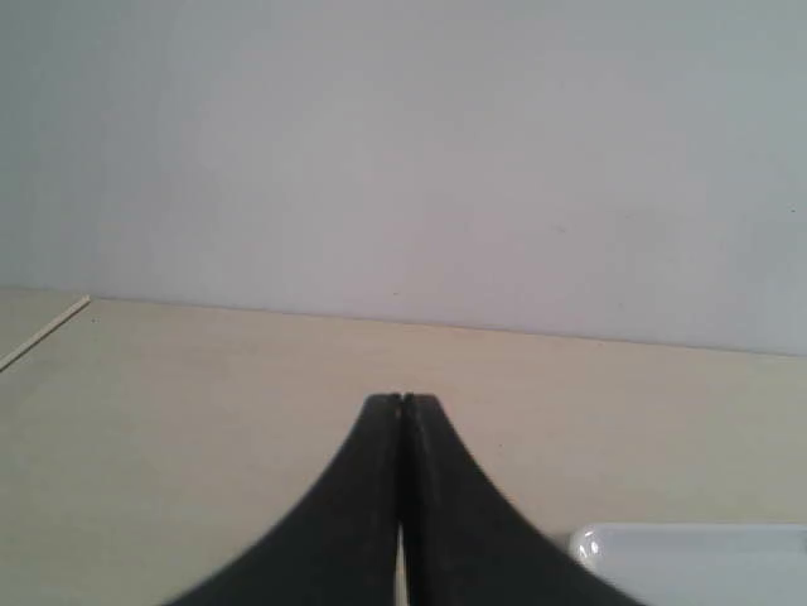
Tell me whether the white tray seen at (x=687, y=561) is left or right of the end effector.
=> My answer: right.
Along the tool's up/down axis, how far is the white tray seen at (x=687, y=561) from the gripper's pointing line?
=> Target offset 25.1 centimetres down.
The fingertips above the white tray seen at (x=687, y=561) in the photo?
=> Yep.
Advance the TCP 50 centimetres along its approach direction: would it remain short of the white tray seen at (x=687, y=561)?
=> Nope
